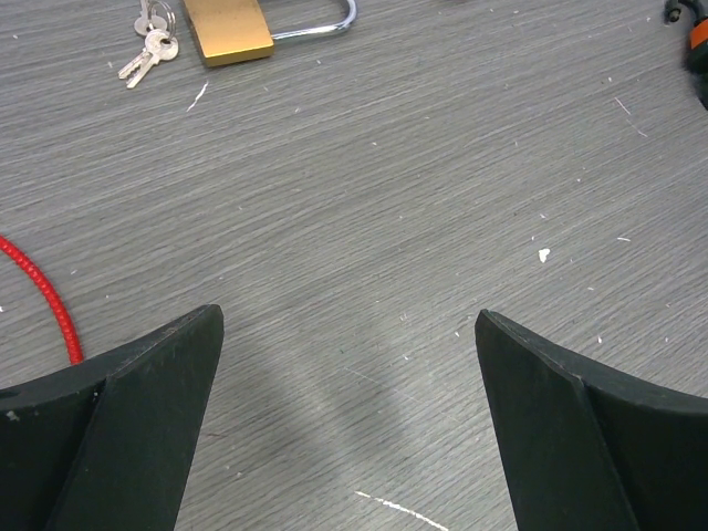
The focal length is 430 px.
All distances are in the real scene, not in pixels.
The straight-line distance between the spot at (102, 326) and the spot at (352, 44) is 0.240 metres.
The straight-line distance between the spot at (365, 343) and the spot at (518, 90) is 0.221 metres.
The straight-line distance between the spot at (596, 228) and the spot at (322, 157) is 0.191 metres.
The distance between the camera and the spot at (352, 44) comes out to 0.302 metres.
Of the two, the spot at (596, 228) and the spot at (102, 326), the one nearest the camera is the spot at (102, 326).
